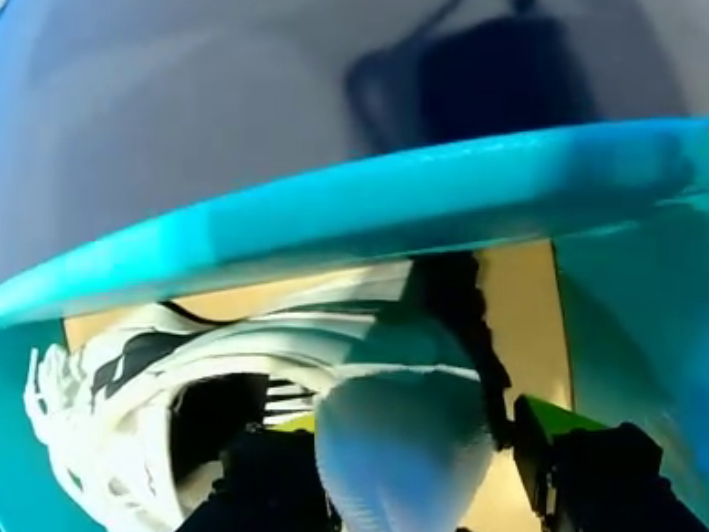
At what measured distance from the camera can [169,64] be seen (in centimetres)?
22.0

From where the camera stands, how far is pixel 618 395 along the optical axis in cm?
9.7

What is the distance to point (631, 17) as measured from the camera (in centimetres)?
14.0

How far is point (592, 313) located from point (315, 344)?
3.65 inches

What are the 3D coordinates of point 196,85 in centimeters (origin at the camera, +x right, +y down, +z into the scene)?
(-10.6, -11.0, 21.3)

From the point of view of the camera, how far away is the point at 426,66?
0.174m

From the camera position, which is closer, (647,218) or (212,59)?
(647,218)

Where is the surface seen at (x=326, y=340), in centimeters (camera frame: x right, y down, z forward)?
(-0.8, 1.9, 9.9)

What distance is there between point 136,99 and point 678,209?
30.3 cm

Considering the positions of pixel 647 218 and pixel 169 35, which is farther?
pixel 169 35

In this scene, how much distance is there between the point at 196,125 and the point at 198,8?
0.313 ft

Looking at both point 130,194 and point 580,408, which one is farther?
point 130,194

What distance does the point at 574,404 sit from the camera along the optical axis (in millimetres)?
156

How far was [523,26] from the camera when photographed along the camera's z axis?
0.159 meters

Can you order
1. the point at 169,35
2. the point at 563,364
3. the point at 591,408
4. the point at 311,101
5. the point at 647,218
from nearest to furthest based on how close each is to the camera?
the point at 647,218 < the point at 591,408 < the point at 563,364 < the point at 311,101 < the point at 169,35

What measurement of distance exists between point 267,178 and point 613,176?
18.5 centimetres

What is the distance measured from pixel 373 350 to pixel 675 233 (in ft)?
0.239

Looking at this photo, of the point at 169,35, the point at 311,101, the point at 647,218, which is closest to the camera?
the point at 647,218

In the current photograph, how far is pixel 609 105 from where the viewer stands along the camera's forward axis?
0.491 feet

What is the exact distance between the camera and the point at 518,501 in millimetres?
166

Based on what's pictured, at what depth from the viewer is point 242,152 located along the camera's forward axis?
20.3 centimetres

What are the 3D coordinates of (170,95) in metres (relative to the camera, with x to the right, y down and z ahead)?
(-0.128, -0.107, 0.219)
